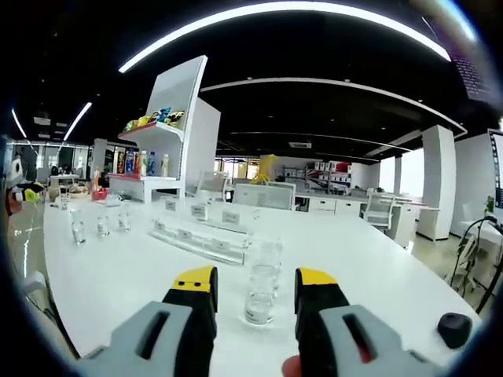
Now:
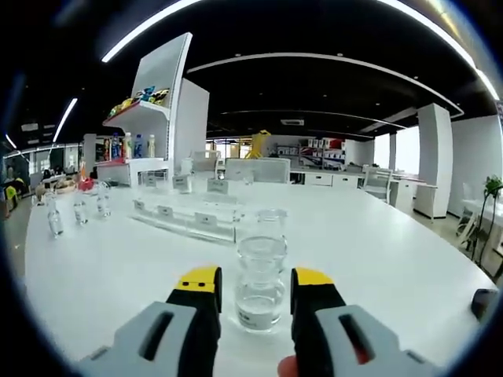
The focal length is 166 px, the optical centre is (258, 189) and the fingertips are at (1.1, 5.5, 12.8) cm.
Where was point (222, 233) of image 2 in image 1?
[233, 256]
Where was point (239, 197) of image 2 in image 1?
[247, 227]
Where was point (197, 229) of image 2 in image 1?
[212, 251]
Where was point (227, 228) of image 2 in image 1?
[238, 252]
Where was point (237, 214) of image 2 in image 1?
[246, 242]
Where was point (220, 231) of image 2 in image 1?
[232, 254]
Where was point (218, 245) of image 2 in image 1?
[230, 266]
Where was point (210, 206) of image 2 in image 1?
[224, 234]
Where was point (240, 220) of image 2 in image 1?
[248, 247]
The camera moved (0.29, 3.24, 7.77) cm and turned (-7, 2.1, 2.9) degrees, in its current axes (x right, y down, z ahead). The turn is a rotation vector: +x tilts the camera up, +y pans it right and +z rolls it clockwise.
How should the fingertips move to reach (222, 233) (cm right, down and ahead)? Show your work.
In image 1: (233, 256)
Lens distortion: small
With the camera's turn undone = (233, 256) rotated by (7, -2.1, -2.9) degrees = (231, 235)
Disparity in x = 231 − 222 = 9 px, too small to triangulate
Depth ≈ 30.8 cm
Right of the camera ≈ -6.8 cm
Down from the camera ≈ 8.6 cm
Offset = (right, down, depth) − fingertips = (-6.8, 8.6, 30.8) − (1.1, 5.5, 12.8) = (-7.9, 3.1, 18.0) cm
Between the fingers? no
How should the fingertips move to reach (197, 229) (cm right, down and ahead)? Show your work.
In image 1: (212, 251)
Lens distortion: small
With the camera's turn undone = (212, 251) rotated by (7, -2.1, -2.9) degrees = (210, 232)
Disparity in x = 210 − 197 = 13 px
Pixels from centre = 210 − 258 = -48 px
Depth = (focal length × move right − pixels from centre × move ahead) ÷ disparity = (166 × 0.29 − (-48) × 7.77) ÷ 13 = (48.14 − (-372.96)) ÷ 13 = 421.1 ÷ 13 = 32.4 cm
Right of the camera ≈ -12.7 cm
Down from the camera ≈ 8.5 cm
Offset = (right, down, depth) − fingertips = (-12.7, 8.5, 32.4) − (1.1, 5.5, 12.8) = (-13.8, 3.0, 19.6) cm
Between the fingers? no
